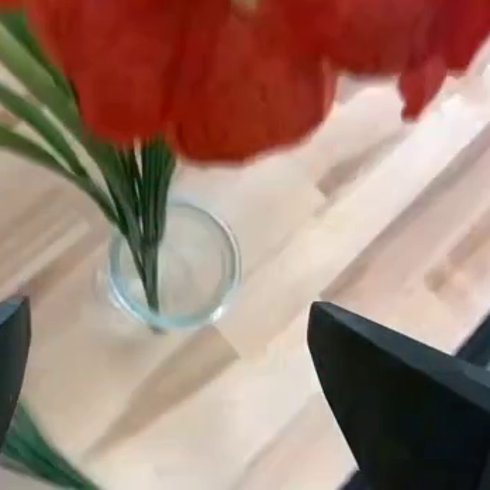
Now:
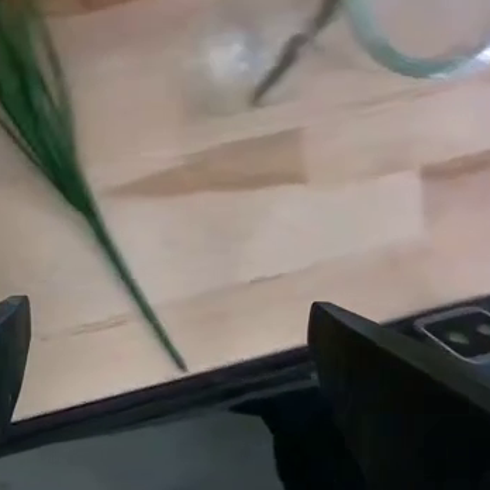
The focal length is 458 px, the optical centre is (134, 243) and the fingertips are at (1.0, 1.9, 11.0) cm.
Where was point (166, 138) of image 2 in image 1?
[111, 387]
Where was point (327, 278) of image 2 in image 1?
[301, 436]
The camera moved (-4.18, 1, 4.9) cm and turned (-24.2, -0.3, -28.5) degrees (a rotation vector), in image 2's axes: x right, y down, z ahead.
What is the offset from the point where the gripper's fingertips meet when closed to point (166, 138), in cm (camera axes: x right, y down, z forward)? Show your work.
Match in image 1: (111, 387)
Lens distortion: small
Without the rotation = (111, 387) rotated by (24.2, 0.3, 28.5) degrees = (97, 170)
Parallax in x = 97 − 166 = -69 px
Pixels from centre = 97 − 134 = -37 px
Depth = (focal length × move right − pixels from centre × move ahead) / parallax = (458 × (-4.18) − (-37) × 4.9) / (-69) = (-1914.44 − (-181.3)) / (-69) = -1733.14 / (-69) = 25.1 cm
Right of the camera = (x − centre x) × depth / focal length = (166 − 134) × 25.1 / 458 = 1.8 cm
Down from the camera = (y − centre y) × depth / focal length = (138 − 243) × 25.1 / 458 = -5.8 cm
Offset = (right, down, depth) − fingertips = (1.8, -5.8, 25.1) − (1.0, 1.9, 11.0) = (0.8, -7.7, 14.1) cm
Between the fingers? no
